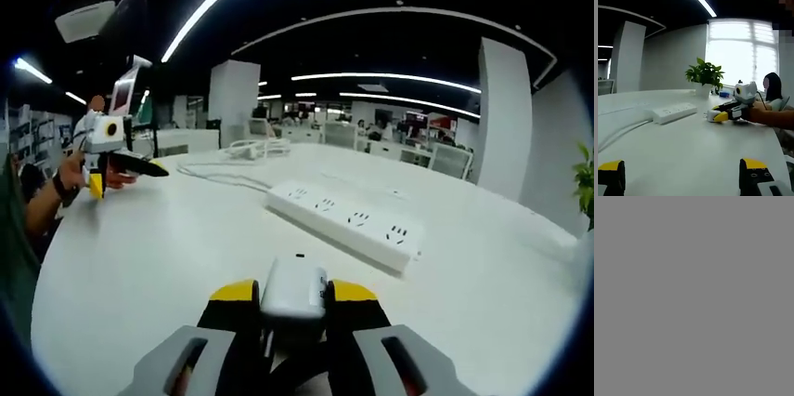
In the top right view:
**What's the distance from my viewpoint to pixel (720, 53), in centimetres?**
~236.4 centimetres

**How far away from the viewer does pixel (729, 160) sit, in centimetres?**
~16.9 centimetres

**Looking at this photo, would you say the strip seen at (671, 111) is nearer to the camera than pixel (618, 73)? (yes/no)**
yes

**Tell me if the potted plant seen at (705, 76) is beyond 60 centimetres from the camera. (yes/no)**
yes

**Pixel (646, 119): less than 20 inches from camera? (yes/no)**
yes

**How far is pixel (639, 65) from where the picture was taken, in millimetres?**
~2803 millimetres

